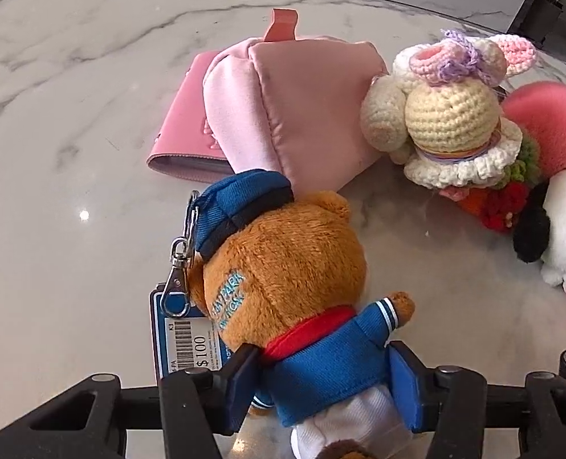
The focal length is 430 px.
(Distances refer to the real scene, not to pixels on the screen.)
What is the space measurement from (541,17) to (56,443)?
74.34 inches

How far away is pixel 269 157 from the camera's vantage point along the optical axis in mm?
180

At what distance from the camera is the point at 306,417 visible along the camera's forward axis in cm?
12.7

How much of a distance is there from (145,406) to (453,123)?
168mm

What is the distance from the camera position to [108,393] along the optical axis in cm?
8.7

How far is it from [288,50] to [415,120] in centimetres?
6.9

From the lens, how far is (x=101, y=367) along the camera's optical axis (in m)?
0.170

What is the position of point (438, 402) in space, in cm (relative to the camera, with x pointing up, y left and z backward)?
(-4.2, -3.7, -9.3)

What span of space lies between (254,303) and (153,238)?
94 mm

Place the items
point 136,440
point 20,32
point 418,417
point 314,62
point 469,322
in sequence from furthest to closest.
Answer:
point 20,32 → point 469,322 → point 314,62 → point 136,440 → point 418,417

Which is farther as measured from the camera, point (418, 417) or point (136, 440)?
point (136, 440)

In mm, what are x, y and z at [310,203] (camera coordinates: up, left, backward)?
(10, -10, -158)

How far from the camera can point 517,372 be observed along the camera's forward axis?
0.643ft

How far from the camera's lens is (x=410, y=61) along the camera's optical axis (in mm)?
187

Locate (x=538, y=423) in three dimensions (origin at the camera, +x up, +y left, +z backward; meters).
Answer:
(-0.039, -0.050, -0.067)

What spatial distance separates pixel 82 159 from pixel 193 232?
12.4cm

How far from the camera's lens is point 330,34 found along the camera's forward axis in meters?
0.349

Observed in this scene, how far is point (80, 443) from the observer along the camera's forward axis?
0.210 feet

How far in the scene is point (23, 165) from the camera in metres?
0.223

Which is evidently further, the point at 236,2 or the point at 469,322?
the point at 236,2

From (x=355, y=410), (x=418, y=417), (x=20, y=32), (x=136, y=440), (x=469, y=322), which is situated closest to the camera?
(x=418, y=417)

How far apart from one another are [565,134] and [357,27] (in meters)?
0.227
